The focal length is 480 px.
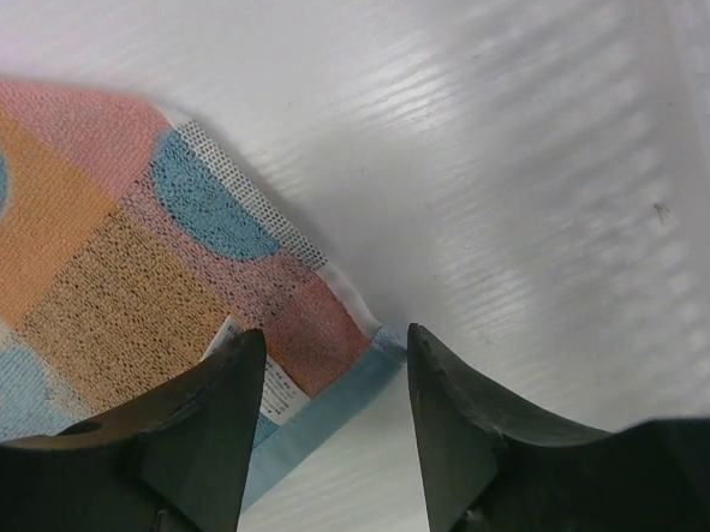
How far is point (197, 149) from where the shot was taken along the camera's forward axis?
0.468 ft

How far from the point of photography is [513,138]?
141 mm

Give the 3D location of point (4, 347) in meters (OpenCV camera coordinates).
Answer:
(-0.119, 0.028, 0.158)

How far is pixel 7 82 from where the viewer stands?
140mm

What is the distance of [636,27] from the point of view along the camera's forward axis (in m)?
0.134

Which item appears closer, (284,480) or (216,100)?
(216,100)

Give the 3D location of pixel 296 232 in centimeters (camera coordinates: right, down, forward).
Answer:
(-1.8, -1.0, 14.5)

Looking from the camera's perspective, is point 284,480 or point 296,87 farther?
point 284,480

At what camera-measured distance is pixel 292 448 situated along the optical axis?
16.3cm

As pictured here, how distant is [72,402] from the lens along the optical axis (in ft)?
0.529

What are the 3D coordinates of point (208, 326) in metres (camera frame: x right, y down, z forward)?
(-0.048, 0.020, 0.155)

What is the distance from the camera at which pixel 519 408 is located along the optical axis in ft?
0.273

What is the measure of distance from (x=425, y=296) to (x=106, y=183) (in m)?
0.105

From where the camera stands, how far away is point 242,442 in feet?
0.370

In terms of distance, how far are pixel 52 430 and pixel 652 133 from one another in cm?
21.9

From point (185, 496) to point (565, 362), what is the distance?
0.410 ft

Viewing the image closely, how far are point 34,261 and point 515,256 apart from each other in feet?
0.504

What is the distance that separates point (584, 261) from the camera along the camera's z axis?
0.485 ft

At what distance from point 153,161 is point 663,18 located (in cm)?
15.2

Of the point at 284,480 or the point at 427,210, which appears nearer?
the point at 427,210

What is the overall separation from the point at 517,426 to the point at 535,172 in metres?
0.092
